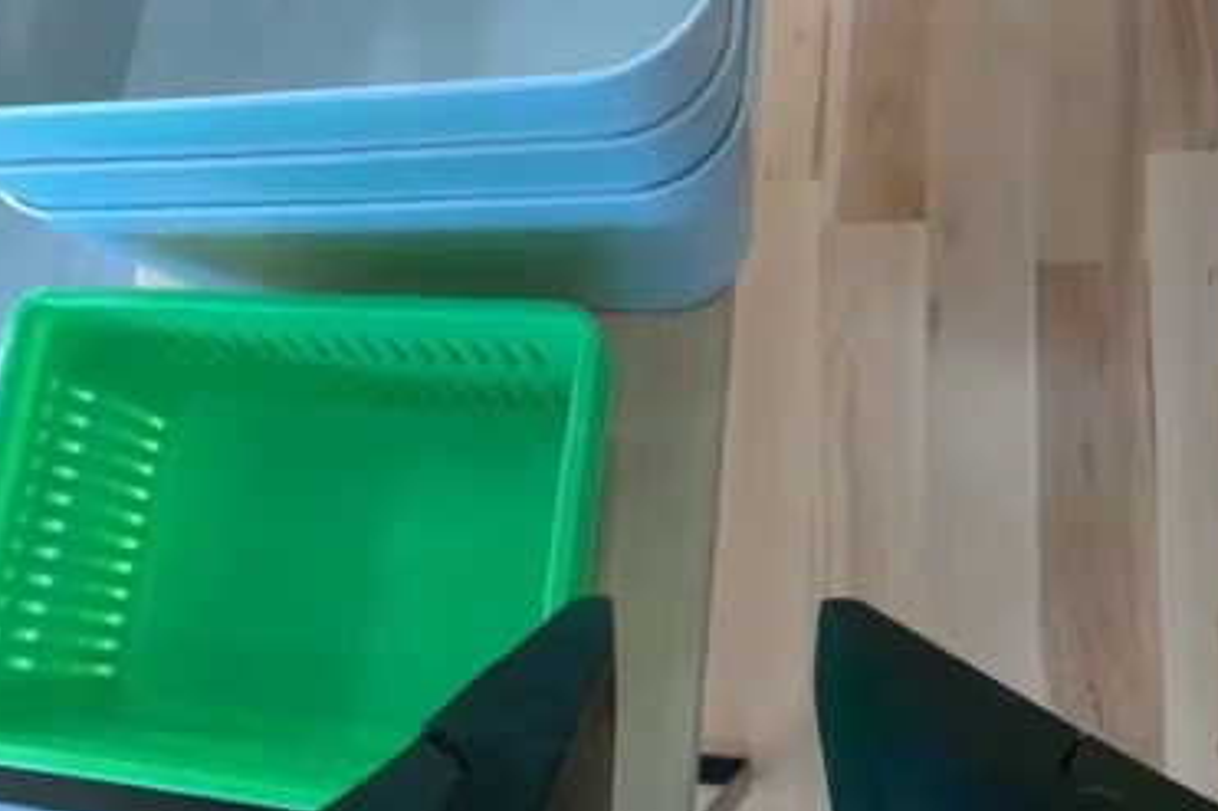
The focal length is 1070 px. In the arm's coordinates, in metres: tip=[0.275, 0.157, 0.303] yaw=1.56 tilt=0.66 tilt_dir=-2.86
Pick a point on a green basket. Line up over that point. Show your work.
Green basket: at (290, 523)
Where the gripper would land: (854, 741)
Error right in the image ≈ -0.152 m
Error up in the image ≈ 0.058 m
Image right, in the arm's axes = (cos(yaw), sin(yaw)) = (cos(1.56), sin(1.56)) = (0.011, 1.000)
Image up, in the arm's axes = (-sin(yaw), cos(yaw)) = (-1.000, 0.011)
Move = error right × image right + error up × image up = -0.152 × (0.011, 1.000) + 0.058 × (-1.000, 0.011) = (-0.060, -0.151) m
New position = tip + move = (0.275, 0.157) + (-0.060, -0.151) = (0.215, 0.006) m
Distance to move = √((-0.060)² + (-0.151)²) = 0.162 m
Lined up before moving (within 0.02 m)? 0.162 ≥ 0.02, so no
